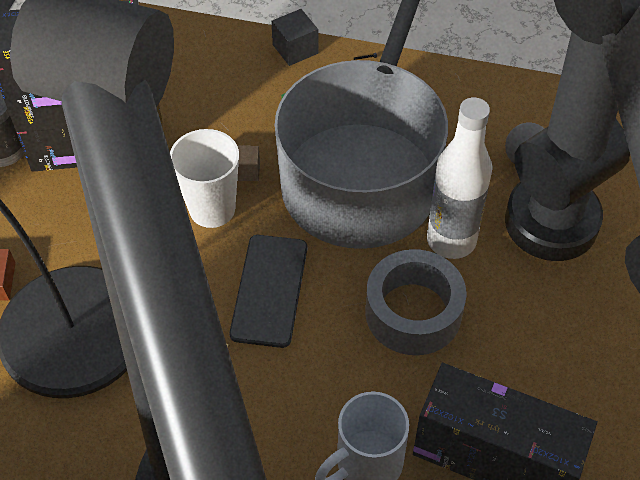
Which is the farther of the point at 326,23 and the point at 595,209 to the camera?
the point at 326,23

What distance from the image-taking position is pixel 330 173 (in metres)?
1.280

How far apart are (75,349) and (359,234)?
1.136ft

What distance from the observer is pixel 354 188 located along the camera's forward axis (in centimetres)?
126.6

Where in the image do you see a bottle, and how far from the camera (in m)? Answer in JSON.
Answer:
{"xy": [461, 185], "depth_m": 1.097}

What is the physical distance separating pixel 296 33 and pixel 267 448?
1.866 feet

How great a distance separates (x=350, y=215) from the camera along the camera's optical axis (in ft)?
3.817

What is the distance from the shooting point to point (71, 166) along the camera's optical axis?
1289 millimetres

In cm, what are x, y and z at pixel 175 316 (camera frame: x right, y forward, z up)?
(-7.2, 51.1, -3.8)

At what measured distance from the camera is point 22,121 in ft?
3.974

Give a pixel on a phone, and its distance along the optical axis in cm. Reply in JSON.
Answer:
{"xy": [269, 291], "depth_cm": 117.8}

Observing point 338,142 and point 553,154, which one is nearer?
point 553,154

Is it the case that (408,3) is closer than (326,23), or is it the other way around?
(408,3)

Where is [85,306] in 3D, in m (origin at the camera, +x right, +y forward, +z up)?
(-0.265, 1.156, -0.075)

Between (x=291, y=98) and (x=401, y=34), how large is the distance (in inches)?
6.29

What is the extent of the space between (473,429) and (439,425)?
33 millimetres

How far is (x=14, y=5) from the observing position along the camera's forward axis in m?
2.671

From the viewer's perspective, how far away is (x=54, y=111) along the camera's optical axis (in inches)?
47.39

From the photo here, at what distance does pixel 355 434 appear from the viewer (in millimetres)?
1082
